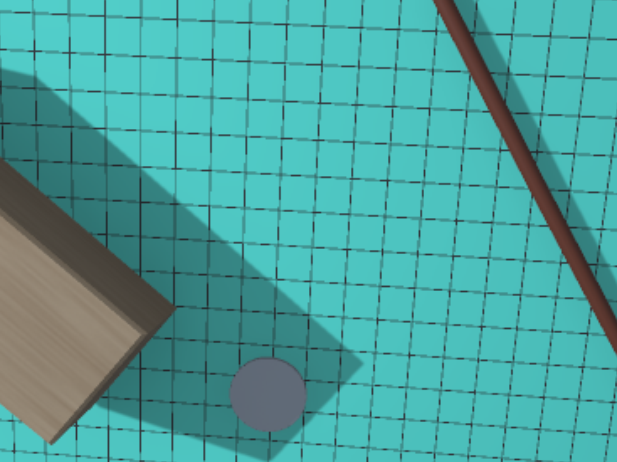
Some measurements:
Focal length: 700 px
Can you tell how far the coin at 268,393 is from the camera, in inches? Around 7.5 in
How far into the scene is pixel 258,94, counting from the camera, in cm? Around 18.4 cm
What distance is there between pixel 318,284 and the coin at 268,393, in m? Around 0.034 m
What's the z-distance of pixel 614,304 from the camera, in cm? Around 18.3 cm
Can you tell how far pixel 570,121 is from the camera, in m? Around 0.178 m
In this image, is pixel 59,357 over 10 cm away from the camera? Yes
